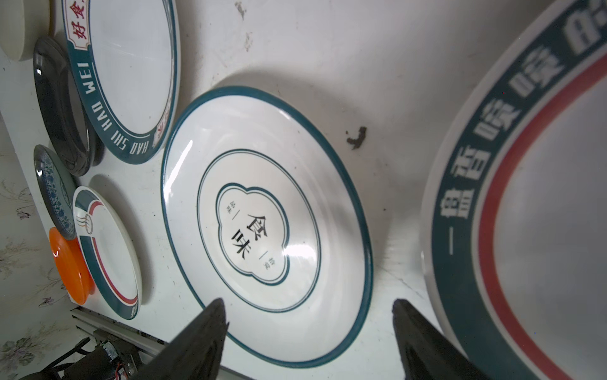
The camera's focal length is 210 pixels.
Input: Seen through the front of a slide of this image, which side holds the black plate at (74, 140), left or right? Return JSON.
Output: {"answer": "left"}
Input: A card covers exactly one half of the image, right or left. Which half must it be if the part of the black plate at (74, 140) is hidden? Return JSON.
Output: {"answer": "left"}
